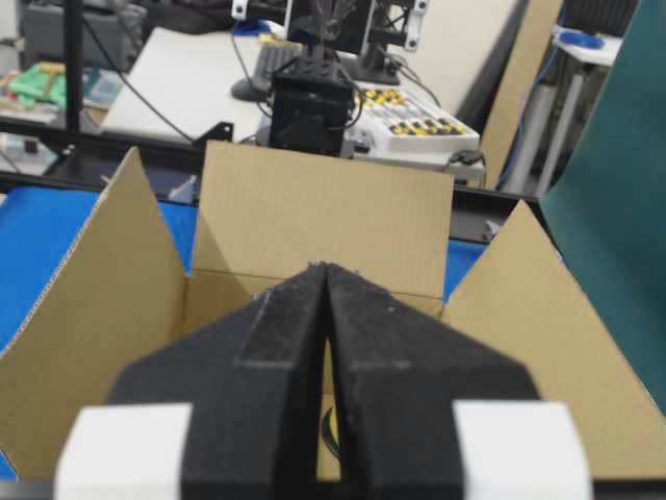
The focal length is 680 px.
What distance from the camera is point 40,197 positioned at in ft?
2.58

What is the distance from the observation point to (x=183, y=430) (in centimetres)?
8.0

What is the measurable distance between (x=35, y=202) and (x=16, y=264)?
0.445 ft

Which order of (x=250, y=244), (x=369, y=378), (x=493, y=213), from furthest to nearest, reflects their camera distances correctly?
(x=493, y=213) > (x=250, y=244) > (x=369, y=378)

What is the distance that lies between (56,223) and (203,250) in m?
0.34

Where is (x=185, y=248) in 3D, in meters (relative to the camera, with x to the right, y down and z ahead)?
(-0.157, -0.013, 0.744)

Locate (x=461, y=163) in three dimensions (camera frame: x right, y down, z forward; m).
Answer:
(0.204, -0.149, 1.038)

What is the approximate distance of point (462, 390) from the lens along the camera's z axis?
0.09 metres

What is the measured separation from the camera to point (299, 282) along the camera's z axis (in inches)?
5.54

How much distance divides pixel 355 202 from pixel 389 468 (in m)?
0.41

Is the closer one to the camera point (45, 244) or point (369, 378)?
point (369, 378)

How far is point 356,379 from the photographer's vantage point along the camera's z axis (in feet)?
0.28

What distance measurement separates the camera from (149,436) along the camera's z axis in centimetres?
8.0

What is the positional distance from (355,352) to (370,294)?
4.0 centimetres

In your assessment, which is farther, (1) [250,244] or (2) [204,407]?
(1) [250,244]

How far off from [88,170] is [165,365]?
918mm

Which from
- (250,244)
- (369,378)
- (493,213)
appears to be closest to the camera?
(369,378)

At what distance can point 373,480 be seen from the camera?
7.1cm

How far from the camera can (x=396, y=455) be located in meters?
0.08

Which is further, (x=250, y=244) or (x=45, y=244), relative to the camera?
(x=45, y=244)

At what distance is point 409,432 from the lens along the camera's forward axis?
8.0cm

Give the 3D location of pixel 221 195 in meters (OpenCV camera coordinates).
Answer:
(-0.075, -0.045, 0.474)

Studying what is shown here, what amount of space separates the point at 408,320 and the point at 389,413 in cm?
3.4
